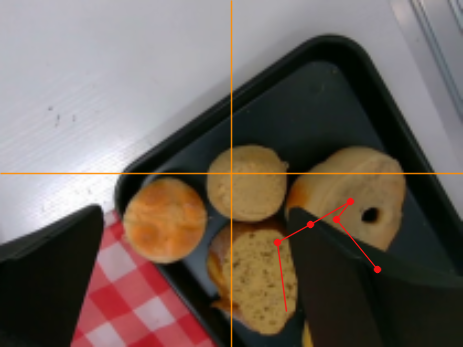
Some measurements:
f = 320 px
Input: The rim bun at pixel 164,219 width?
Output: about 2.6 inches
